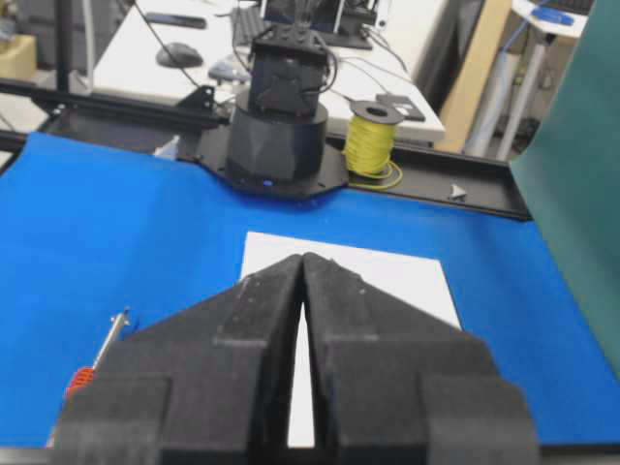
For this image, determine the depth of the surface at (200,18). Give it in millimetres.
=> 1128 mm.
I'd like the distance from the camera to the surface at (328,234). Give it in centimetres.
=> I'd estimate 56.0 cm.
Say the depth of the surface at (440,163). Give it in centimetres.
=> About 74.2 cm.
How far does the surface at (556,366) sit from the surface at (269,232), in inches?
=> ~9.9 in
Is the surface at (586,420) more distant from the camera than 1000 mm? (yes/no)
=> no
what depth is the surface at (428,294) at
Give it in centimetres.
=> Around 50.7 cm.
